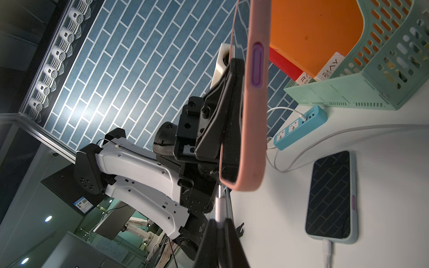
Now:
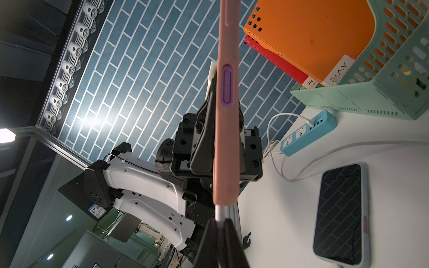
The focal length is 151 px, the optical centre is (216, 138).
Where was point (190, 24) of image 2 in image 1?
[188, 18]
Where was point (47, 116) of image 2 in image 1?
[33, 104]
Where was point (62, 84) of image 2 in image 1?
[50, 70]
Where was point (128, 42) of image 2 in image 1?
[125, 32]
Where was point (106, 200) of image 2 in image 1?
[97, 186]
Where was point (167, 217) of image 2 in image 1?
[161, 205]
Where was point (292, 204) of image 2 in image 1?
[285, 192]
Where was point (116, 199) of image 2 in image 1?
[109, 186]
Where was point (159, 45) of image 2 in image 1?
[156, 37]
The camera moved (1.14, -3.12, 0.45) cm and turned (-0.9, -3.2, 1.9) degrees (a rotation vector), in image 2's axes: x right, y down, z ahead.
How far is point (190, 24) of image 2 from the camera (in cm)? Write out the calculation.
Same point in image 1: (188, 18)
Lens distortion: small, but non-square pixels can throw off triangulation
Depth ≈ 58.4 cm
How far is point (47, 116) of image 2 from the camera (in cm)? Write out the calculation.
Same point in image 1: (33, 104)
Lens distortion: small
With the camera's turn undone = (33, 104) rotated by (0.9, 3.2, -1.9) degrees = (51, 109)
Parallax in y = 109 - 116 = -7 px, too small to triangulate
Depth ≈ 68.0 cm
